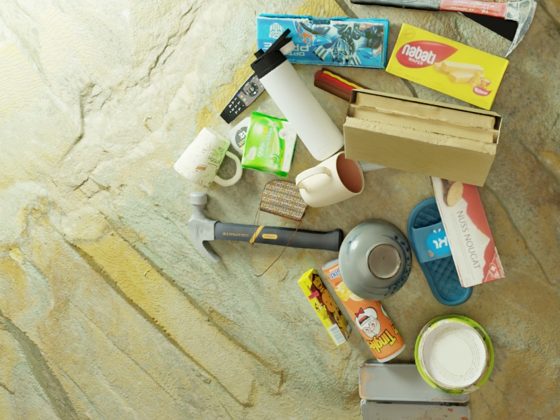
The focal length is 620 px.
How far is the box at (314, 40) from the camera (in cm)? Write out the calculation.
Opposite edges: (256, 37), (388, 43)
Physical size parallel to the image plane ≈ 24.2 cm
Size in pixels = √((388 - 256)² + (43 - 37)²) = 132 px
Depth = focal length × physical size / size in pixels = 620 × 24.2 / 132 = 113.7 cm
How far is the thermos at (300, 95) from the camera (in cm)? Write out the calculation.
Opposite edges: (269, 47), (325, 159)
Physical size parallel to the image plane ≈ 23.0 cm
Size in pixels = √((325 - 269)² + (159 - 47)²) = 125 px
Depth = focal length × physical size / size in pixels = 620 × 23.0 / 125 = 114.1 cm
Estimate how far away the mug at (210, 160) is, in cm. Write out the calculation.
Opposite edges: (189, 145), (236, 183)
Physical size parallel to the image plane ≈ 11.8 cm
Size in pixels = √((236 - 189)² + (183 - 145)²) = 60 px
Depth = focal length × physical size / size in pixels = 620 × 11.8 / 60 = 121.9 cm
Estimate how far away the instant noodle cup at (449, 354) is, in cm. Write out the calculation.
Opposite edges: (414, 356), (494, 356)
Physical size parallel to the image plane ≈ 14.5 cm
Size in pixels = 494 - 414 = 80 px
Depth = focal length × physical size / size in pixels = 620 × 14.5 / 80 = 112.4 cm
